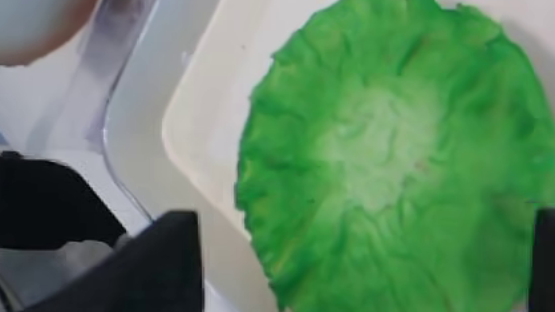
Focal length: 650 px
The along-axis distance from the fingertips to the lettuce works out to 0.074m.
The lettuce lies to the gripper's right.
